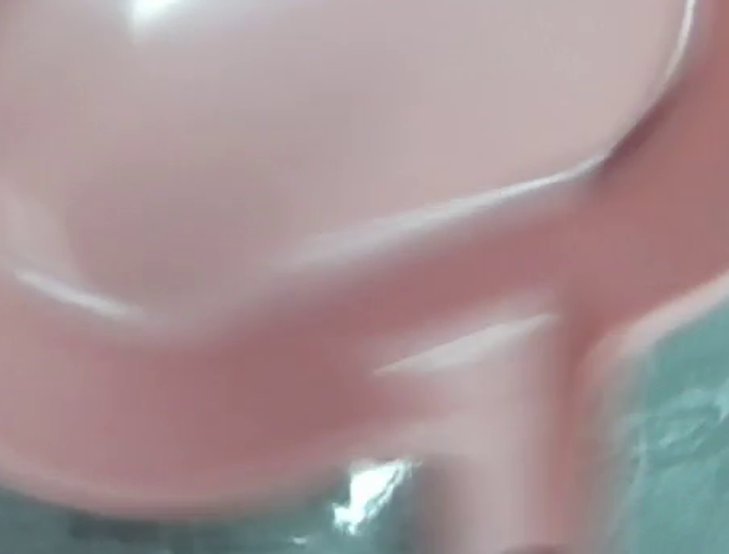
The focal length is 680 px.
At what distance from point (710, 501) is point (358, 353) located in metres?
0.10

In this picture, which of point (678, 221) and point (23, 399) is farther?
point (678, 221)

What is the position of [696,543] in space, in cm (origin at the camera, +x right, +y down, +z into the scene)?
(8.2, 6.0, 13.6)

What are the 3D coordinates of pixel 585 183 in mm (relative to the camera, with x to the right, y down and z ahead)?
(39, -16, 111)

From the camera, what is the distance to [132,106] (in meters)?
0.09

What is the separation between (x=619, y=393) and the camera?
121 millimetres

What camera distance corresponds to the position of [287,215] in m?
0.10

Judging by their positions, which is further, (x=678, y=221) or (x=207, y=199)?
(x=678, y=221)

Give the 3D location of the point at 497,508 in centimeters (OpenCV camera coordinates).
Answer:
(2.5, 4.1, 11.6)

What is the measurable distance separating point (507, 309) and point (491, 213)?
1.6 centimetres

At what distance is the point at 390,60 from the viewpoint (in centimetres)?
10.0

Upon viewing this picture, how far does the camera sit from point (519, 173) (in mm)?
108

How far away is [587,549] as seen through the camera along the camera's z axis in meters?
0.13

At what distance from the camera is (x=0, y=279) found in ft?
0.30

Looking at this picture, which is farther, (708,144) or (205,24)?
(708,144)

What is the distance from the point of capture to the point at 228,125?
9.4 cm

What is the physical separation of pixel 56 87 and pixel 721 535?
6.65 inches

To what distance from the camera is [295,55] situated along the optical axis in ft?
0.31

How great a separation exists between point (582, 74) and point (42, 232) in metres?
0.09
